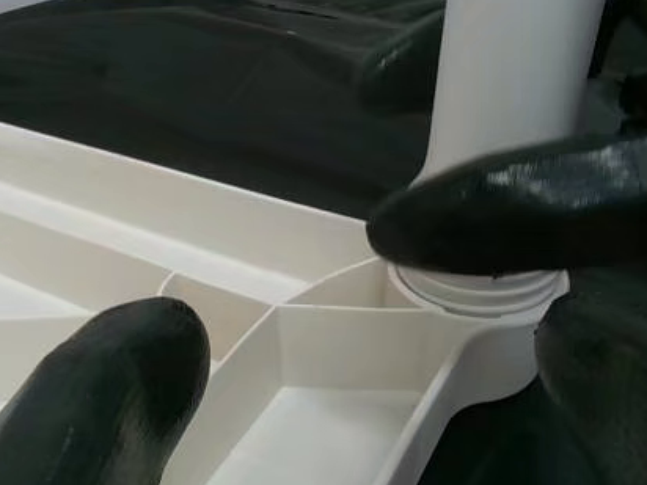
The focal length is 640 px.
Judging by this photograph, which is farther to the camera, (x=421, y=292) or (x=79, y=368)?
(x=421, y=292)

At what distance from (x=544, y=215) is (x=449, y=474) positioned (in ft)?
0.309

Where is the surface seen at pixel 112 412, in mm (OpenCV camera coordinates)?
(-22, 18, 66)

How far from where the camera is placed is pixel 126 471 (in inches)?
2.63

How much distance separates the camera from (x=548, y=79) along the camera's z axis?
5.95 inches

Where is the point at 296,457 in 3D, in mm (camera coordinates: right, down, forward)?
(-7, 58, 169)

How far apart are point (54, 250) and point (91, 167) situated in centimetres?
3.7

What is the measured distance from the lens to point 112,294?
8.80 inches

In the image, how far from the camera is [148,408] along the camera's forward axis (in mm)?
76

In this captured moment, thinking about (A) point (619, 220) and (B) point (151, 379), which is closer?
(B) point (151, 379)

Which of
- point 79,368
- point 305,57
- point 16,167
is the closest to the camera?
point 79,368

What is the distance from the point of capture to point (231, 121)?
37.5cm

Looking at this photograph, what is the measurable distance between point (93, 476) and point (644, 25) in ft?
0.503

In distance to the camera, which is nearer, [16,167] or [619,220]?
[619,220]

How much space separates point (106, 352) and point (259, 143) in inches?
11.12

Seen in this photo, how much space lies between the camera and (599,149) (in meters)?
0.118

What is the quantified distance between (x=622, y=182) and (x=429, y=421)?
0.248 ft

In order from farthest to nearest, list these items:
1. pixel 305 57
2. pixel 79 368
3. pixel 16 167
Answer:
1. pixel 305 57
2. pixel 16 167
3. pixel 79 368

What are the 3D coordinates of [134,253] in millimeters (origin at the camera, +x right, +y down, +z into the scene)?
(-71, 4, 238)

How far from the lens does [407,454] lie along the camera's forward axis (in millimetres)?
147

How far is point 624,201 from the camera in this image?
114mm

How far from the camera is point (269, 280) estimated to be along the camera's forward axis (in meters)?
0.224

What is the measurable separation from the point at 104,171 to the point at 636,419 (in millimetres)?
218
